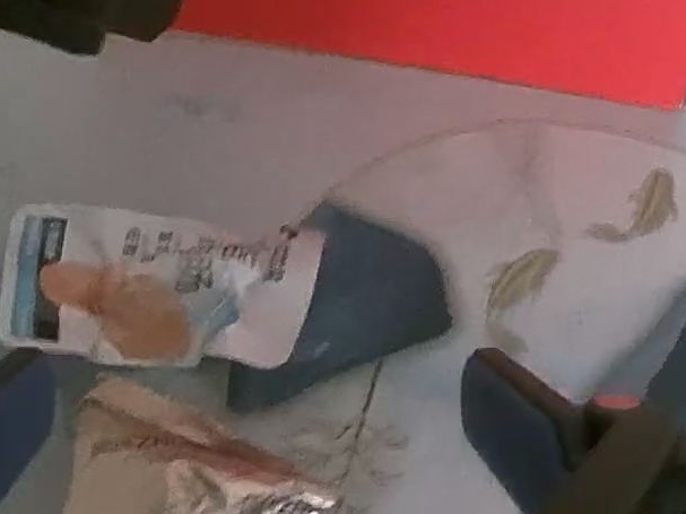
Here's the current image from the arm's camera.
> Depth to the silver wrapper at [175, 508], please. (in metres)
The depth is 0.205 m.
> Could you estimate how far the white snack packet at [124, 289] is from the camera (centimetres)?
That's 28.5 cm.
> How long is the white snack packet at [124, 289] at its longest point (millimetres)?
It's 107 mm long.
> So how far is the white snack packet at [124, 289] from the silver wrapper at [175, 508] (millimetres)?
Roughly 96 mm.
